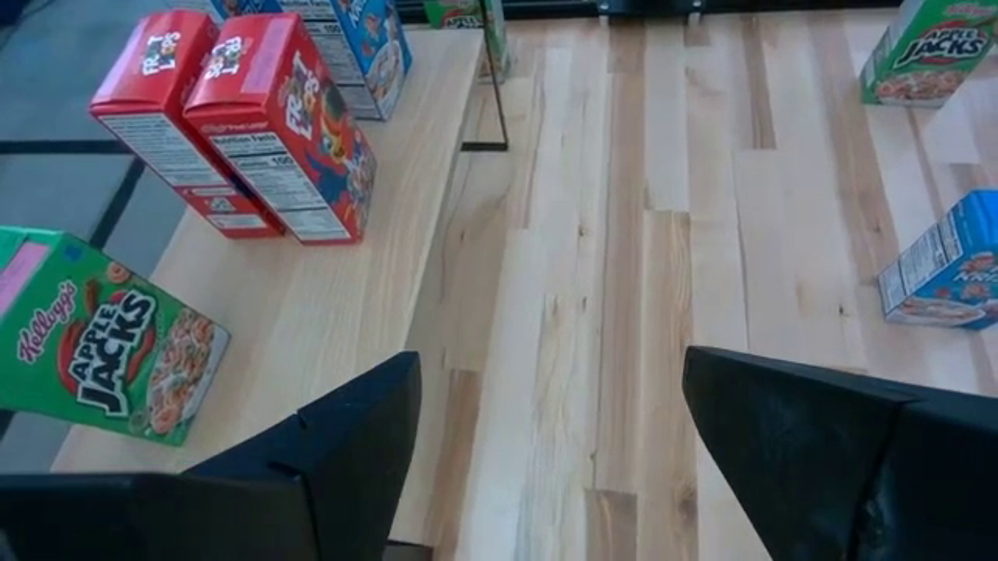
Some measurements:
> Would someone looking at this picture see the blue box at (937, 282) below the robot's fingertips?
No
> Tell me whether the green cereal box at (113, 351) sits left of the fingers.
Yes
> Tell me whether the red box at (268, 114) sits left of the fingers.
Yes
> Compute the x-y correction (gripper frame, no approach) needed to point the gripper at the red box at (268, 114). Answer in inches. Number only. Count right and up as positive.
(-4.8, 2.0)
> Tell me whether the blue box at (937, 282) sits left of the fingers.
No
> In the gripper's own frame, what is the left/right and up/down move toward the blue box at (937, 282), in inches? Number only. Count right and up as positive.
(11.8, -2.5)
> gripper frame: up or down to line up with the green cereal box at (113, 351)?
down
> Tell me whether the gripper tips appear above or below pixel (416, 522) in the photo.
Above
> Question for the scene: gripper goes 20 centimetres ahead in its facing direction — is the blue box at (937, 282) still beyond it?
Yes
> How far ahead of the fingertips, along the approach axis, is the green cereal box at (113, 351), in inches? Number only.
4.6
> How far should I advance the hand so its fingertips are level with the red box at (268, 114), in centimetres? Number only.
15.6
